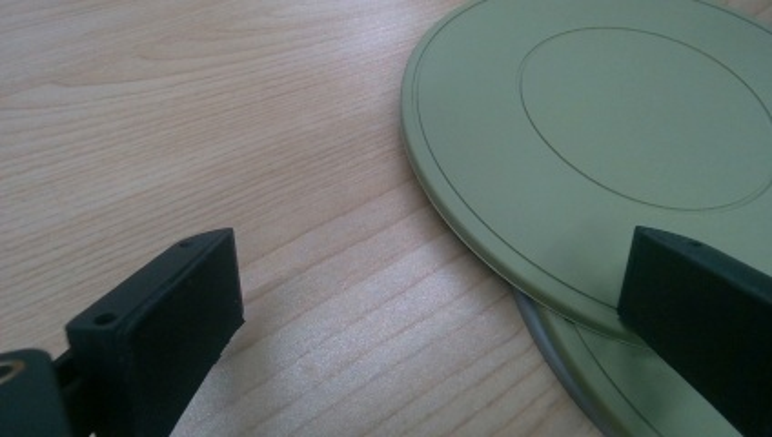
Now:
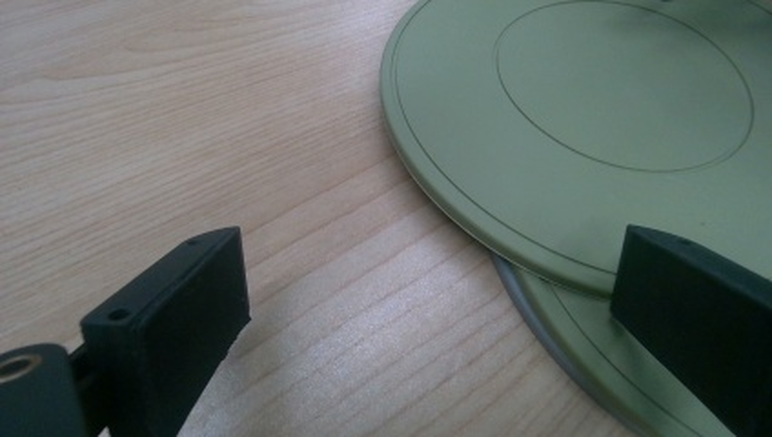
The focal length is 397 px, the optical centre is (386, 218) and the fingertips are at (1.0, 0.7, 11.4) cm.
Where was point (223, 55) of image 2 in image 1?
[238, 67]
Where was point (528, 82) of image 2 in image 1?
[552, 110]
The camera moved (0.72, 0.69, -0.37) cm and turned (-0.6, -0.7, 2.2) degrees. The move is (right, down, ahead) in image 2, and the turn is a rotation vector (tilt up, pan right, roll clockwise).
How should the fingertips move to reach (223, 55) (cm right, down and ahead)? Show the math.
In image 1: (238, 67)
Lens distortion: small
Without the rotation = (238, 67) rotated by (0.6, 0.7, -2.2) degrees = (237, 69)
Parallax in x = 237 - 223 = 14 px
Pixels from centre = 237 - 386 = -149 px
Depth = (focal length * move right - pixels from centre * move ahead) / parallax = (397 * 0.72 - (-149) * (-0.37)) / 14 = (285.84 - 55.13) / 14 = 230.71 / 14 = 16.5 cm
Right of the camera ~ -6.9 cm
Down from the camera ~ -6.9 cm
From the fingertips = (right, down, depth) - fingertips = (-6.9, -6.9, 16.5) - (1.0, 0.7, 11.4) = (-7.9, -7.6, 5.1) cm
Between the fingers? no
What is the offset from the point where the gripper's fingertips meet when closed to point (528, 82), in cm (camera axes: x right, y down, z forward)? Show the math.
In image 1: (552, 110)
Lens distortion: small
Without the rotation = (552, 110) rotated by (0.6, 0.7, -2.2) degrees = (554, 99)
Parallax in x = 554 - 528 = 26 px
Pixels from centre = 554 - 386 = 168 px
Depth = (focal length * move right - pixels from centre * move ahead) / parallax = (397 * 0.72 - 168 * (-0.37)) / 26 = (285.84 - (-62.16)) / 26 = 348 / 26 = 13.4 cm
Right of the camera = (x - centre x) * depth / focal length = (528 - 386) * 13.4 / 397 = 4.8 cm
Down from the camera = (y - centre y) * depth / focal length = (82 - 218) * 13.4 / 397 = -4.6 cm
From the fingertips = (right, down, depth) - fingertips = (4.8, -4.6, 13.4) - (1.0, 0.7, 11.4) = (3.8, -5.3, 2.0) cm
Between the fingers? no
